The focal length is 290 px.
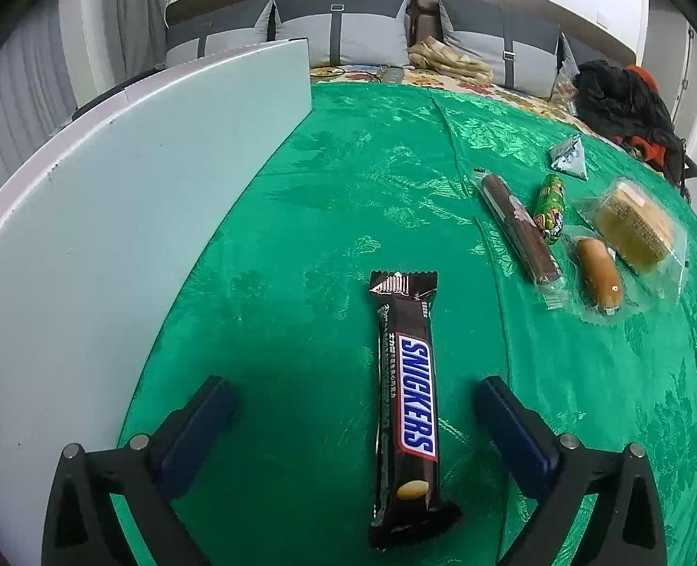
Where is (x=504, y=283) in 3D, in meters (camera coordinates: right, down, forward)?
(0.086, -0.001, 0.144)

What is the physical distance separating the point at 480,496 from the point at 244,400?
0.104 m

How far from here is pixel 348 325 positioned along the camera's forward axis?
0.427 ft

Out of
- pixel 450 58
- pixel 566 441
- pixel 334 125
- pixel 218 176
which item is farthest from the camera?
pixel 450 58

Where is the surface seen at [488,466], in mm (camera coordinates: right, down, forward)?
(55, 72, 87)

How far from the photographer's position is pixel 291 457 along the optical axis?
0.309 feet

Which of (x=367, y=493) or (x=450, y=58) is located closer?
(x=367, y=493)

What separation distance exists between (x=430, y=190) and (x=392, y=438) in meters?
0.171

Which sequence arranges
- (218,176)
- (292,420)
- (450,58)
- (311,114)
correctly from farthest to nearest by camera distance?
(450,58) > (311,114) > (218,176) > (292,420)

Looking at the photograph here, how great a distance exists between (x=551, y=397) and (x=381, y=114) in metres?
0.328

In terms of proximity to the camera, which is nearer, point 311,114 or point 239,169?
point 239,169

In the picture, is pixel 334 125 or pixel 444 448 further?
pixel 334 125

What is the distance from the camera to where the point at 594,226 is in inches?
6.92

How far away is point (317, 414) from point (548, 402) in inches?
4.08

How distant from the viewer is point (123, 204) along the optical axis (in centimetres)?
9.0

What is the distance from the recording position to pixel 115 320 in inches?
3.64

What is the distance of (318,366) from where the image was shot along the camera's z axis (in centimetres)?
11.8

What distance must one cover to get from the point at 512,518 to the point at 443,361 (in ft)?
0.255

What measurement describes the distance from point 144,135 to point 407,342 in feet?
0.469

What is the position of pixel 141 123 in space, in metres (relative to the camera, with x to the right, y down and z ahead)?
(-0.088, -0.069, 0.086)

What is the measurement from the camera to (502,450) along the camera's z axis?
3.06 inches

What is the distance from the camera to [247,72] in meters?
0.157

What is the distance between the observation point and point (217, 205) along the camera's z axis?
0.170m
